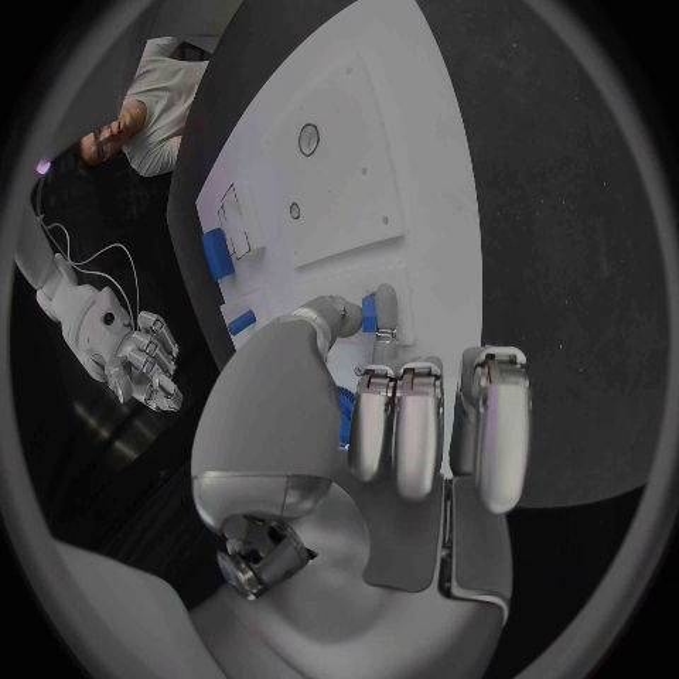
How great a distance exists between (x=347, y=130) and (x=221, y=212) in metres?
0.184

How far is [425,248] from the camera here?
0.372 ft

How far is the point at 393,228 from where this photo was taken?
0.114 m

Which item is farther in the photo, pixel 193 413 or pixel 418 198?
pixel 193 413

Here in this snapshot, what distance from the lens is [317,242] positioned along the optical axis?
0.490 feet

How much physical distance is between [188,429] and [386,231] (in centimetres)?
132.6

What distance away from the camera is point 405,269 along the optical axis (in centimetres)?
12.5

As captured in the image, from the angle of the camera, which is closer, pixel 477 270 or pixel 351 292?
pixel 477 270

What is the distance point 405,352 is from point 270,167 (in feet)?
0.603

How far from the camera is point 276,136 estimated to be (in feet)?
0.414

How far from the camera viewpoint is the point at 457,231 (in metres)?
0.098

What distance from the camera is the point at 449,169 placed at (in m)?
0.085

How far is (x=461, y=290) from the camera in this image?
0.362ft

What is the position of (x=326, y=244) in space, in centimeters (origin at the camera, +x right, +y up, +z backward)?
(-1.3, 6.3, -14.5)

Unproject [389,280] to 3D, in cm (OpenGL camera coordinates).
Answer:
(3.4, 3.6, -13.3)

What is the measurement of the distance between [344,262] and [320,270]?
1.07 inches

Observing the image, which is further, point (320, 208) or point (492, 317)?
point (320, 208)

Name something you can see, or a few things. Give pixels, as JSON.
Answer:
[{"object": "peg", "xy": [374, 313]}]
